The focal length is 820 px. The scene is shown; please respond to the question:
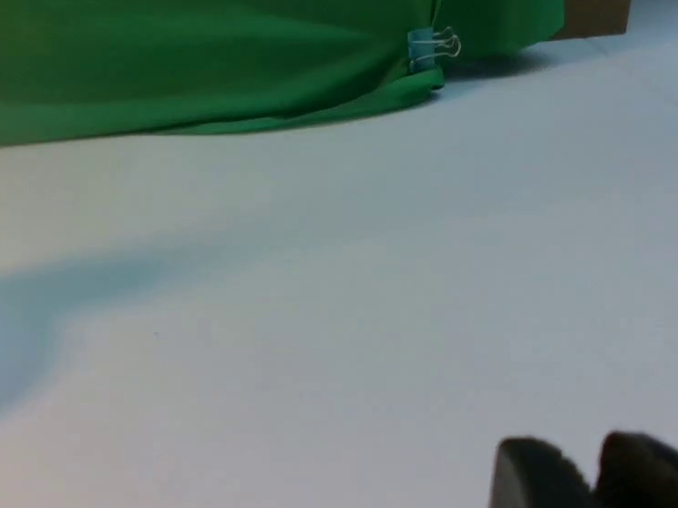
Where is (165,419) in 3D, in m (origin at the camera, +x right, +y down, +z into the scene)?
(-0.076, 0.073, 0.357)

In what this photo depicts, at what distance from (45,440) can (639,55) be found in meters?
0.612

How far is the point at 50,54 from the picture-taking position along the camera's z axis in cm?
58.3

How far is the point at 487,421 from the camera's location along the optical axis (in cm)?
35.8

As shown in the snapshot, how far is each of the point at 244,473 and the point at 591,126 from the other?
1.339ft

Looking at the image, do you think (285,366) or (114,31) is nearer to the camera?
(285,366)

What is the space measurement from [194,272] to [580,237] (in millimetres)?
221

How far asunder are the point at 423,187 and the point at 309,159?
8.8cm

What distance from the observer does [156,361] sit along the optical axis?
15.42 inches

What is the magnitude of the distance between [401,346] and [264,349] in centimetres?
6.6

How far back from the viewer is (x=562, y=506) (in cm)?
10.0

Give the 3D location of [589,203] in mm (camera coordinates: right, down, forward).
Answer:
(151, -31, 523)

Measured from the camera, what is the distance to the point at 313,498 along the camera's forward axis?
1.049 ft

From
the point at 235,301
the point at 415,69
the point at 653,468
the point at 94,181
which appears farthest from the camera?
the point at 415,69

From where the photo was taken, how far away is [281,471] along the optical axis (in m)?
0.332

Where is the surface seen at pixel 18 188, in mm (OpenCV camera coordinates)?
(-219, -45, 551)

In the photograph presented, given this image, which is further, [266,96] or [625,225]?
[266,96]

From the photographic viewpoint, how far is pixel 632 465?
116 millimetres

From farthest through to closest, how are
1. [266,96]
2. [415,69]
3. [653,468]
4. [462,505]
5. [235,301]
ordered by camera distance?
[415,69] → [266,96] → [235,301] → [462,505] → [653,468]

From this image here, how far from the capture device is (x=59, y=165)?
584 mm

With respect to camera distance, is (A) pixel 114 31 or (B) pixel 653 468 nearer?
(B) pixel 653 468

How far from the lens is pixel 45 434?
34.8 centimetres

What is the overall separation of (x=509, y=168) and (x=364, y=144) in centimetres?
10.5
